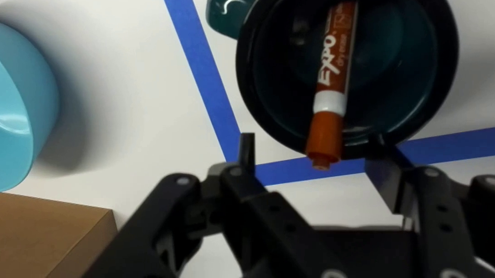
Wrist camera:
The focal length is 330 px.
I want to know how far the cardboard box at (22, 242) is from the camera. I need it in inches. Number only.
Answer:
13.2
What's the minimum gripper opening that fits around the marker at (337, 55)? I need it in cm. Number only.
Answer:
1.6
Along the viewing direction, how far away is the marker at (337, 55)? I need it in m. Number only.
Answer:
0.182
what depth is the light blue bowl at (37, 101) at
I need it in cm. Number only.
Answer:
27.6
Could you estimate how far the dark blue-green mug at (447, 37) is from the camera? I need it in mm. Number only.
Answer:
144
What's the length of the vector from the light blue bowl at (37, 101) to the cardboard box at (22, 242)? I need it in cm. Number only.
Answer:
16.1
